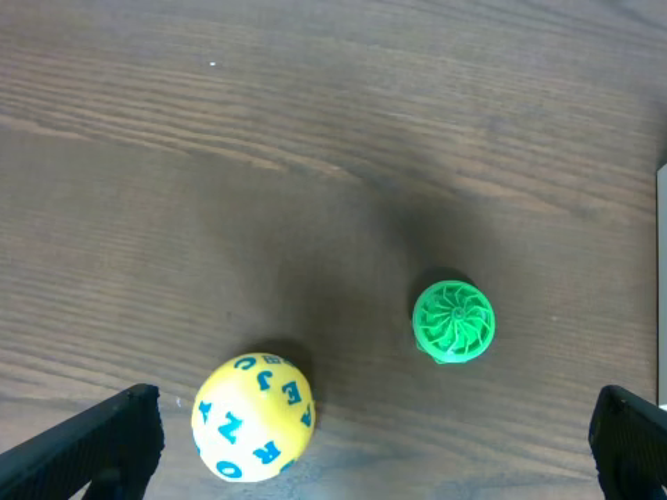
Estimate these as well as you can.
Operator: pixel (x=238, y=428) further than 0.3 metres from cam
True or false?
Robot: False.
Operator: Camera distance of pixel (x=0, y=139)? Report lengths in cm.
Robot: Approximately 37.0 centimetres.
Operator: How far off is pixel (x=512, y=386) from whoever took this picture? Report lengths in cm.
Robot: Approximately 28.4 centimetres.
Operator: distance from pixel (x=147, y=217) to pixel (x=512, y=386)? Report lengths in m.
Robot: Approximately 0.280 metres.
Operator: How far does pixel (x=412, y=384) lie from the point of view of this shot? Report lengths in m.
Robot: Approximately 0.288 metres.
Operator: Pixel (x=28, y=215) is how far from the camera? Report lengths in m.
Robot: Approximately 0.344 metres.
